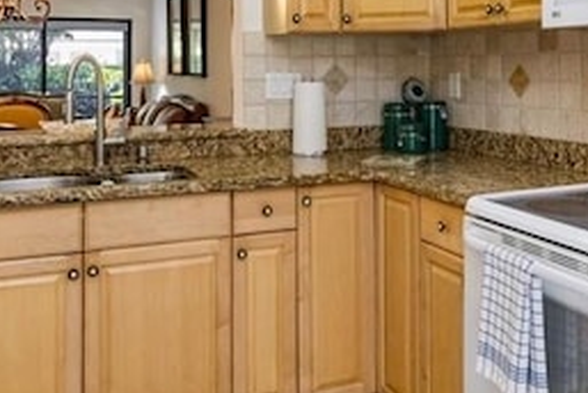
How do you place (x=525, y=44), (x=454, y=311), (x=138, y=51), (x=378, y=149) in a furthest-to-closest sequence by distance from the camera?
1. (x=138, y=51)
2. (x=378, y=149)
3. (x=525, y=44)
4. (x=454, y=311)

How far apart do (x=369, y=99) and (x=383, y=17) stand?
20.2 inches

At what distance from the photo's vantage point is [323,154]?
113 inches

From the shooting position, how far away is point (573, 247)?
150cm

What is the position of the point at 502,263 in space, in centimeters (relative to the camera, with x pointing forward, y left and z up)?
(168, -49, -15)

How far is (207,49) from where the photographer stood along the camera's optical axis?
549 cm

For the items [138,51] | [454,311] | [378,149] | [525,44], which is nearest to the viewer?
[454,311]

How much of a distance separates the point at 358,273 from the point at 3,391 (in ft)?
3.76

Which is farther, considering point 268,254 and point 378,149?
point 378,149

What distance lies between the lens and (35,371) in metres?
2.16

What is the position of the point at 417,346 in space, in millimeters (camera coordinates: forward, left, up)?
(2321, -397, -462)

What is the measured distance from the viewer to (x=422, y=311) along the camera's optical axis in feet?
7.47

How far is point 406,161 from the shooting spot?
8.77 feet

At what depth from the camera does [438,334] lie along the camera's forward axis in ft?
7.21

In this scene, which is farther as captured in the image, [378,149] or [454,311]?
[378,149]

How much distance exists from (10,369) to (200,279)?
59 cm

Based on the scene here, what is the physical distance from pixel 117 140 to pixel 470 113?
4.66 feet

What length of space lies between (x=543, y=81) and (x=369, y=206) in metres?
0.78

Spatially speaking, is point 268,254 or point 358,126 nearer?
point 268,254

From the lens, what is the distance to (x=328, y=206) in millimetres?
2428

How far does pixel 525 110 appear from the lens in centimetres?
258

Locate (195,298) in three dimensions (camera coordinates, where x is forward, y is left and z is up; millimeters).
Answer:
(2315, 309, -310)

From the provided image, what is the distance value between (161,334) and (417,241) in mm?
853
